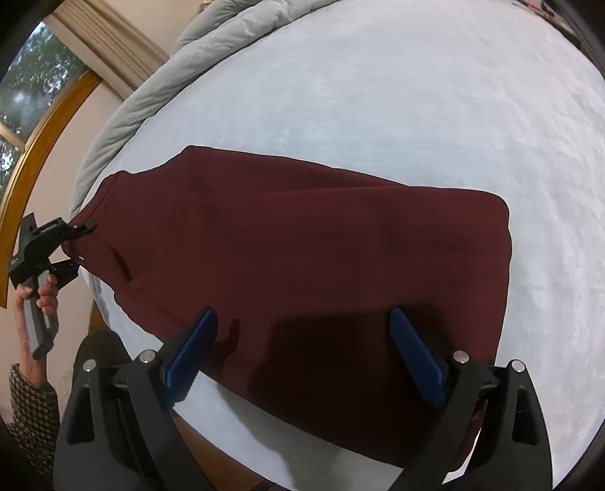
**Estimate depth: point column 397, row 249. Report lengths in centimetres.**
12.9 centimetres

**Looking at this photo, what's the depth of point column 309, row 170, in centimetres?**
17.9 centimetres

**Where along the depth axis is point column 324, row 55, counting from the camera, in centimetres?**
29.7 centimetres

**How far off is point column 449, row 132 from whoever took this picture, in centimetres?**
16.0 centimetres

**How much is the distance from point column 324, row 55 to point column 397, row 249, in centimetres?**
36.8 centimetres

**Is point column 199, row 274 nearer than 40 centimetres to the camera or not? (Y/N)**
Y

